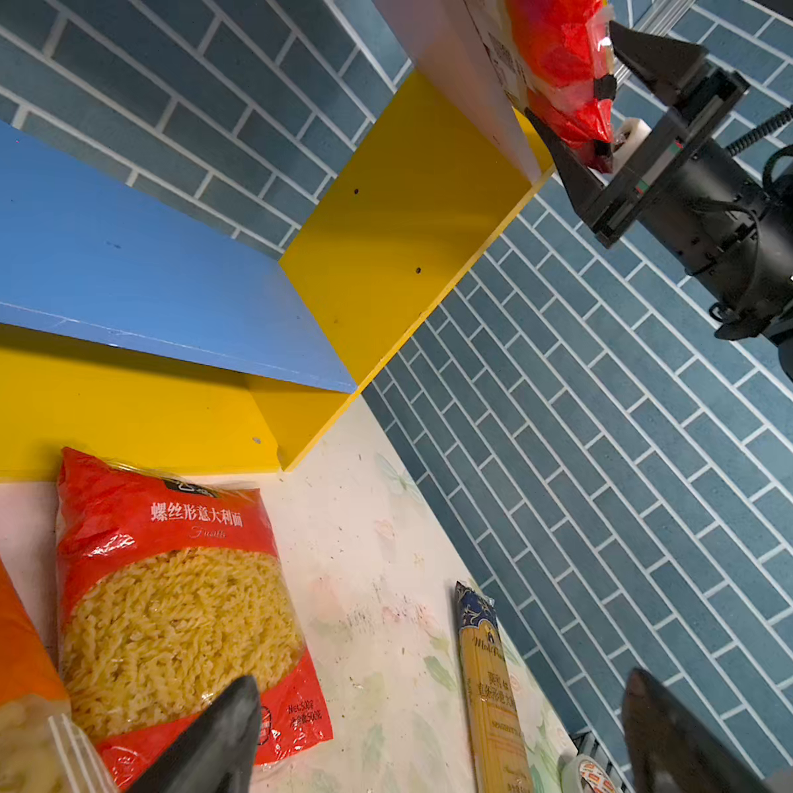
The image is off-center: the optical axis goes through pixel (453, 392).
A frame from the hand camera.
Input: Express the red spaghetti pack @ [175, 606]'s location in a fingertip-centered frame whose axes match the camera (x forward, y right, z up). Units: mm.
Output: (208, -177, -59)
